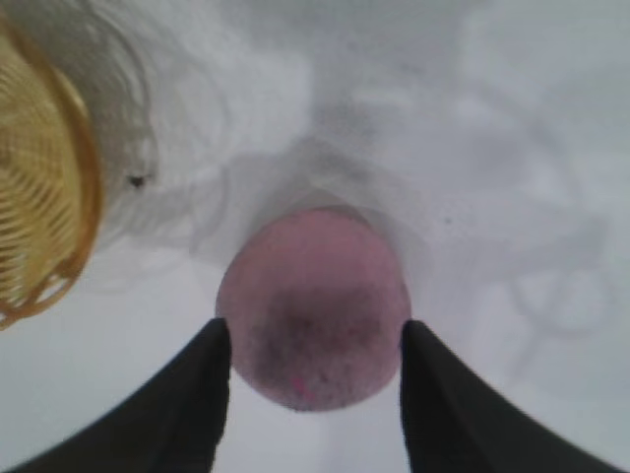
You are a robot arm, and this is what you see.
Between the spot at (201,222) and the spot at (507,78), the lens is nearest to the spot at (507,78).
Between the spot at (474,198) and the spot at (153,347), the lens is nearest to the spot at (474,198).
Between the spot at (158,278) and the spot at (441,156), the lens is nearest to the spot at (441,156).
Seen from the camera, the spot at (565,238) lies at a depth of 178 mm.
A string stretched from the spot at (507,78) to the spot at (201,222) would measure 117 mm.
